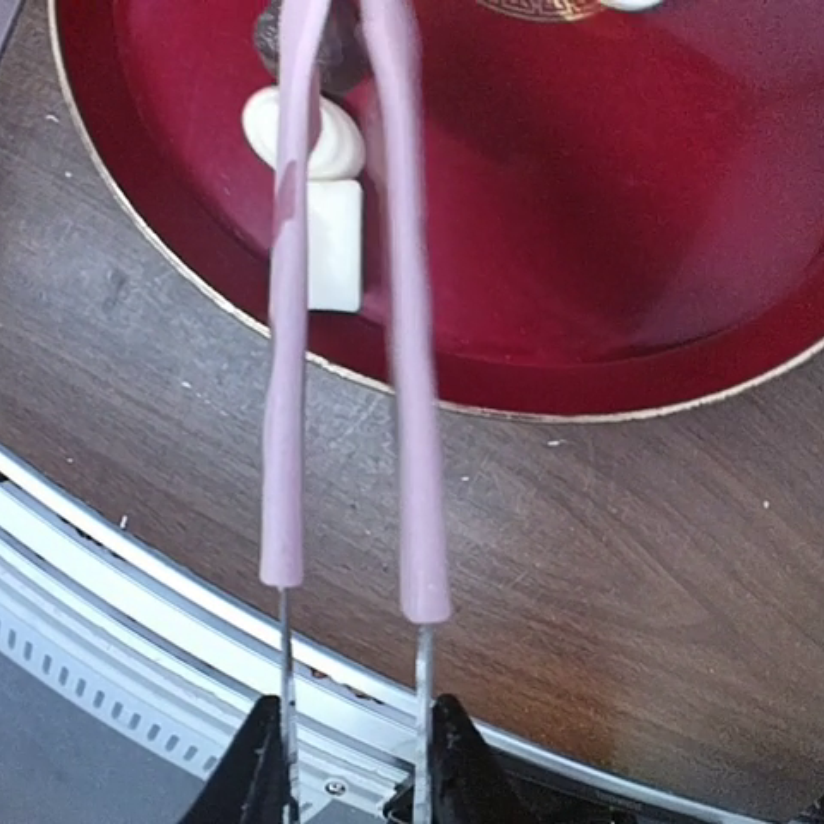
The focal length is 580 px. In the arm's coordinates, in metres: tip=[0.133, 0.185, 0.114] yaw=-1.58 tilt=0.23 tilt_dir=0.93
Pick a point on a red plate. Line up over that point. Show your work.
Red plate: at (658, 184)
Going straight down, the gripper lands at: (415, 483)
Offset right in the picture ≈ 0.075 m
Offset up in the picture ≈ 0.099 m
Picture right, in the arm's axes = (cos(yaw), sin(yaw)) = (cos(-1.58), sin(-1.58)) = (-0.009, -1.000)
Picture up, in the arm's axes = (-sin(yaw), cos(yaw)) = (1.000, -0.009)
Move = offset right × picture right + offset up × picture up = 0.075 × (-0.009, -1.000) + 0.099 × (1.000, -0.009) = (0.098, -0.076) m
Target = tip + move = (0.133, 0.185) + (0.098, -0.076) = (0.231, 0.109) m
Distance to move = √(0.098² + (-0.076)²) = 0.124 m
Lined up before moving (within 0.02 m)? 0.124 ≥ 0.02, so no
